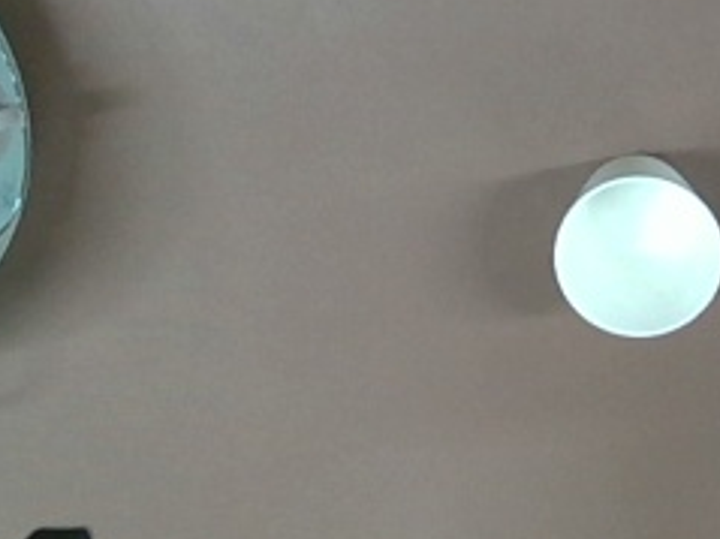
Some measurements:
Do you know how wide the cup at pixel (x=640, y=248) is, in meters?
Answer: 0.076 meters
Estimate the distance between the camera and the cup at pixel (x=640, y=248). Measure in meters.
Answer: 0.518 meters
